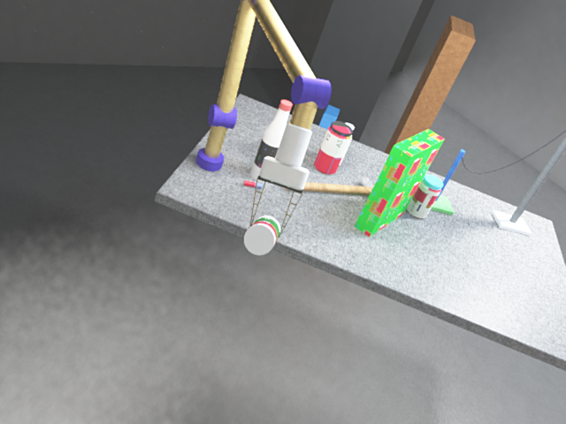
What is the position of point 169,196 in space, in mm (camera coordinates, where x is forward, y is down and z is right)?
(1446, -37, -275)

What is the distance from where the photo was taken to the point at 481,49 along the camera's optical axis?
4.871 metres

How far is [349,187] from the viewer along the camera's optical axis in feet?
5.617

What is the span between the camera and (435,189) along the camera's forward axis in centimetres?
168.4

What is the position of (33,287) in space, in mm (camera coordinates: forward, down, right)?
(2155, 273, -902)

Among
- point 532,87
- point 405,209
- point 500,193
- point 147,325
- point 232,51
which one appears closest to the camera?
point 232,51

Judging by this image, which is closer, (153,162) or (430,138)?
(430,138)

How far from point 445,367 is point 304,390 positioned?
690 millimetres

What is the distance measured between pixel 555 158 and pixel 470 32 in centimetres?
176.2

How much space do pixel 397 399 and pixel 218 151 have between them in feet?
4.196

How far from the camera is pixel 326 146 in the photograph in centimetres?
173.3

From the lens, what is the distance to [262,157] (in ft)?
5.226

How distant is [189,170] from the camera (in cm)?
156.7

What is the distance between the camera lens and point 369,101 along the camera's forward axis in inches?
142.80

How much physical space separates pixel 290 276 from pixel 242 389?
68.1 cm

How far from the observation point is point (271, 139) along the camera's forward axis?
1557 millimetres

